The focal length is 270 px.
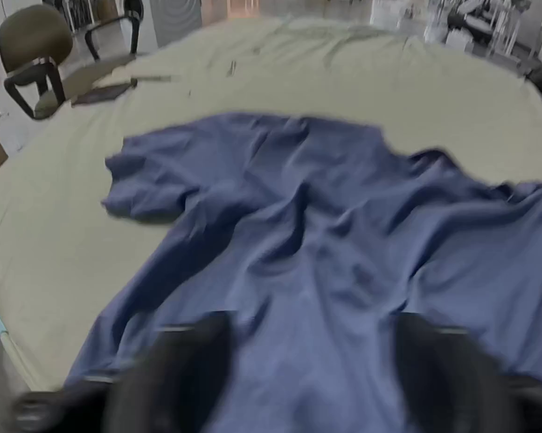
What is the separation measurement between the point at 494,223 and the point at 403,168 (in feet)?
0.335

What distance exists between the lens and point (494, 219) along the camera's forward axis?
0.180m

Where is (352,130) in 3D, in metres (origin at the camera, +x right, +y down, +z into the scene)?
(0.082, -0.088, 0.251)

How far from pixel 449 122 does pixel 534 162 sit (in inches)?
5.09

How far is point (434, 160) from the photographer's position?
0.221m

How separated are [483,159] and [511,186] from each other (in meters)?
0.043

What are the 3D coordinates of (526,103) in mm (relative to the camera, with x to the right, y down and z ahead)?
(432, -191, 278)

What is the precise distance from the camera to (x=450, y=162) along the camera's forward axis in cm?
21.3

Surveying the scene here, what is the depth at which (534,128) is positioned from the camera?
24.2 cm

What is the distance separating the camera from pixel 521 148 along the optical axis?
8.67 inches

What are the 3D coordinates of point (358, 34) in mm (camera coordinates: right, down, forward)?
(149, -333, 389)

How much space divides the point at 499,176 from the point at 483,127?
0.278ft

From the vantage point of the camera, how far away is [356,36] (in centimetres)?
38.3

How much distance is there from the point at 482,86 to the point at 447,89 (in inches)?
3.82

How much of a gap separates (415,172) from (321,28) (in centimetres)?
37.5

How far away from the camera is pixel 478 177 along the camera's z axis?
0.204m

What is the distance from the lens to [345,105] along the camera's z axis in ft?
0.897

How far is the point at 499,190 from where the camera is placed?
193mm
